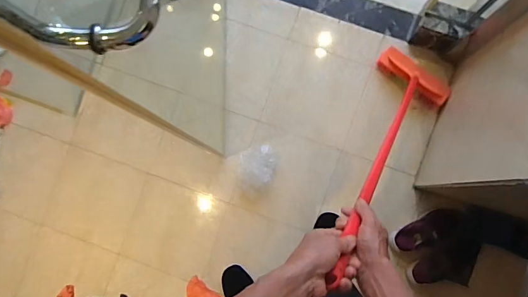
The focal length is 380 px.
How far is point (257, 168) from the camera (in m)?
1.250
